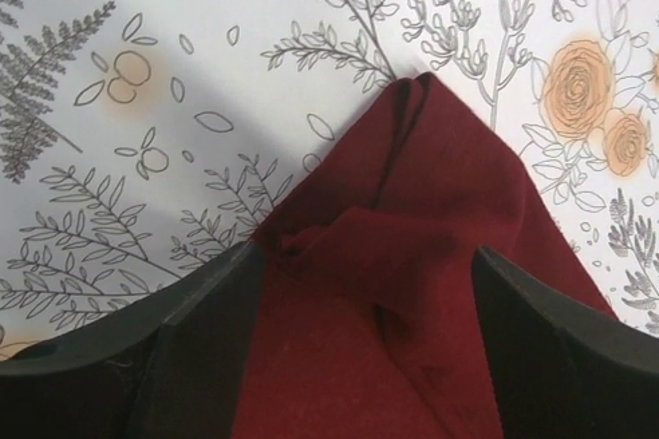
- What's the sideways correction so the jaws line up with the floral table cloth near <170, 34>?
- Best guess: 5.0 cm to the left.
- Robot, is the maroon cloth near <367, 410> under 17 cm from your finger tips?
- yes
- How far forward, along the gripper's axis, is the floral table cloth near <170, 34> from the tips of the jaws?
- Still 3.6 cm.
